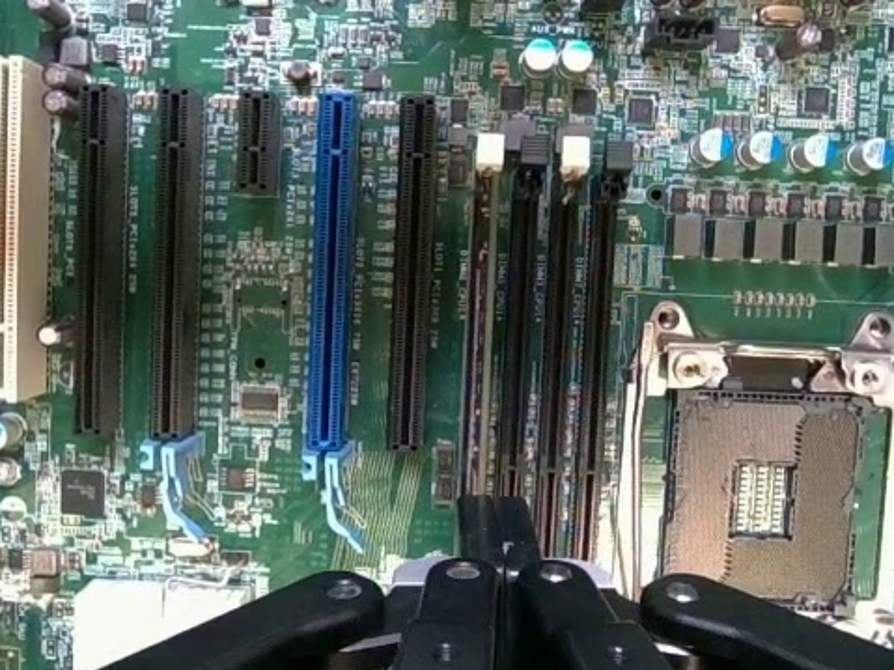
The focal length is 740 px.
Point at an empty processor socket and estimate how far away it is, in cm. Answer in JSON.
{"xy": [764, 491], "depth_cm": 19.5}
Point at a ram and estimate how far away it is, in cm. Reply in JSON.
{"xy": [484, 340], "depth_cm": 19.3}
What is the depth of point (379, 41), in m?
0.192
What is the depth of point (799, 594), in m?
0.195
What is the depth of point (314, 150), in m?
0.193
